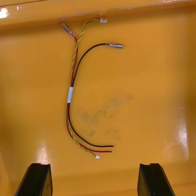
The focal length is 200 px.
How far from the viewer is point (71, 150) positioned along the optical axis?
297 millimetres

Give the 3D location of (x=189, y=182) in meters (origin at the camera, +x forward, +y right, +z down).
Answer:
(0.327, 0.145, 0.133)

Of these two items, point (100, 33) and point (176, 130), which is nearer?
point (100, 33)

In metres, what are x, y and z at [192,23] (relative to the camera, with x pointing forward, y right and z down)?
(0.233, 0.117, -0.092)

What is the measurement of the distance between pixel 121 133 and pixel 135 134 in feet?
0.070

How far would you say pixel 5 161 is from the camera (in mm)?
301

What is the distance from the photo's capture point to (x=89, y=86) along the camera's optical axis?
0.852ft

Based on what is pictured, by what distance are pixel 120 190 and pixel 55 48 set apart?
0.244 m

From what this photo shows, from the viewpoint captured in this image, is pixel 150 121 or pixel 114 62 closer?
pixel 114 62

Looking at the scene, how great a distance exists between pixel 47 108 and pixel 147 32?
0.166m

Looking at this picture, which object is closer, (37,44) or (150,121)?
(37,44)

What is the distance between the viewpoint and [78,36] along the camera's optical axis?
0.234 meters

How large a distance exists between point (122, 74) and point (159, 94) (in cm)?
5.8

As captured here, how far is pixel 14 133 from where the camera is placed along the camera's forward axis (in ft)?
0.931

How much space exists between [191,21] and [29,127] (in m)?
0.256

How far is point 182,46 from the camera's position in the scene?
24.4 centimetres

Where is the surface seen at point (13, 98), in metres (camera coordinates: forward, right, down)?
(0.263, -0.114, 0.001)

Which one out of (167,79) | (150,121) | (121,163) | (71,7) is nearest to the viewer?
(71,7)

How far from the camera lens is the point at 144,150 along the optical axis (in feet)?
0.989

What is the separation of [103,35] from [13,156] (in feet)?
0.716

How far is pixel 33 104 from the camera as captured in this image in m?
0.267

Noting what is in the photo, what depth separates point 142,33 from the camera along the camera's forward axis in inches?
9.29

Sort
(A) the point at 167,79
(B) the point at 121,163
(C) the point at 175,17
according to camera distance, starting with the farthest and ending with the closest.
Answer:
1. (B) the point at 121,163
2. (A) the point at 167,79
3. (C) the point at 175,17
